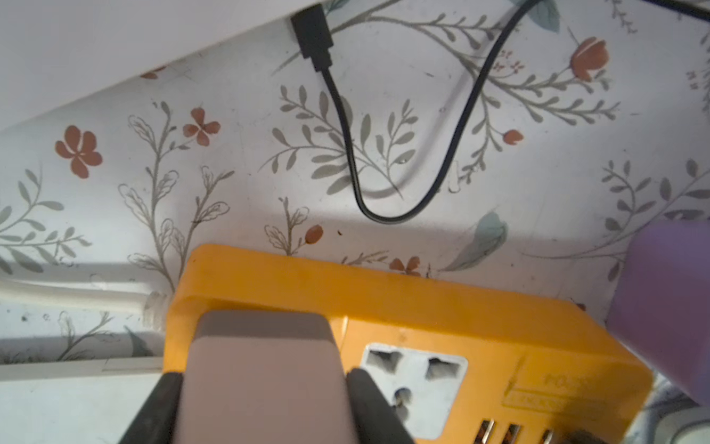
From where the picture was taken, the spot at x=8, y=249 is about 112 mm away.
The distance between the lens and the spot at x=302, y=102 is 113 mm.
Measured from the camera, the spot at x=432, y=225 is 138 mm away.
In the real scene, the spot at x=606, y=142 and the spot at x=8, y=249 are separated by 215 mm, point to point.
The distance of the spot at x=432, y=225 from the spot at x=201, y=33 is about 97 mm.
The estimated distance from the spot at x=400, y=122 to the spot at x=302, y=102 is 33 mm.
